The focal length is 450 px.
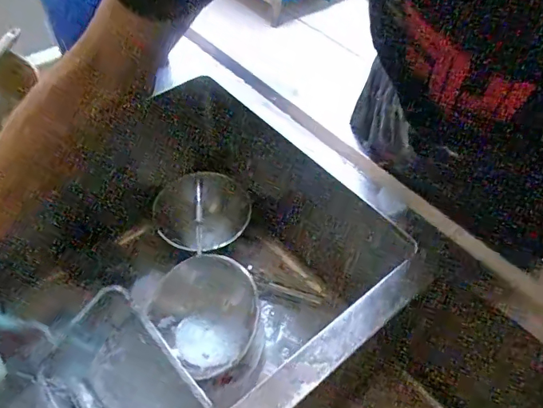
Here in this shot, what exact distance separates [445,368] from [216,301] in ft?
1.27

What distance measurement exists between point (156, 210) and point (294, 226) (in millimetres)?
272

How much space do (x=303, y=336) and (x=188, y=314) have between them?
209 millimetres

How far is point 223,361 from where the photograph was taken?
0.74 m

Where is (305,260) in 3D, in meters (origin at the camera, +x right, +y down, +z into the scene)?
(0.065, 0.109, 0.876)

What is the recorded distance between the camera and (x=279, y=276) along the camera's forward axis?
2.853 feet

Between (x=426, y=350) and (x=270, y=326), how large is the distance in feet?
0.92

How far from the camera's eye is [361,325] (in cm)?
52.9

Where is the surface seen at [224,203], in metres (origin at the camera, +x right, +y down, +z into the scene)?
(-0.093, -0.001, 0.907)

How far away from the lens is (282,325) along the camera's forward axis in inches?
32.44

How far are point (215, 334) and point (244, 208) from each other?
0.25 meters

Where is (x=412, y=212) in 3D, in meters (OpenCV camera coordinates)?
(0.200, 0.012, 0.646)

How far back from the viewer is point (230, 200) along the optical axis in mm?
909

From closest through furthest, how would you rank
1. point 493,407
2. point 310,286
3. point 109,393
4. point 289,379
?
point 289,379
point 493,407
point 109,393
point 310,286

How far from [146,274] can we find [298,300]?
30.2 cm

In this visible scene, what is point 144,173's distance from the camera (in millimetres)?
869

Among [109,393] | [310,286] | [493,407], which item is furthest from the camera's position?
[310,286]

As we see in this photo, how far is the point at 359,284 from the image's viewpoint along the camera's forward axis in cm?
82.4

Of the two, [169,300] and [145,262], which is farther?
[145,262]

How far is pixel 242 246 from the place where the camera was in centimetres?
88.8

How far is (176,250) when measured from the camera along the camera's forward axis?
913mm

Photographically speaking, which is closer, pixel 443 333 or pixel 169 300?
pixel 443 333

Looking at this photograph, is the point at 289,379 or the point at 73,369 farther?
the point at 73,369
